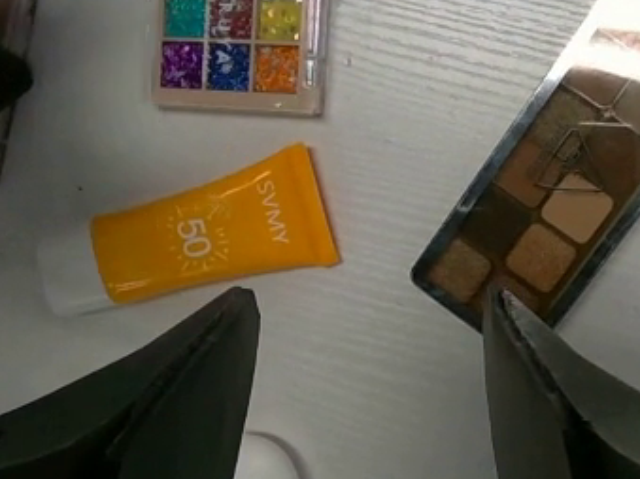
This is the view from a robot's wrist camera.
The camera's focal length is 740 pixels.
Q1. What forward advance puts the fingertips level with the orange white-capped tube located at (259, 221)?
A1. Something like 89 millimetres.

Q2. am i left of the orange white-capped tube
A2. Nope.

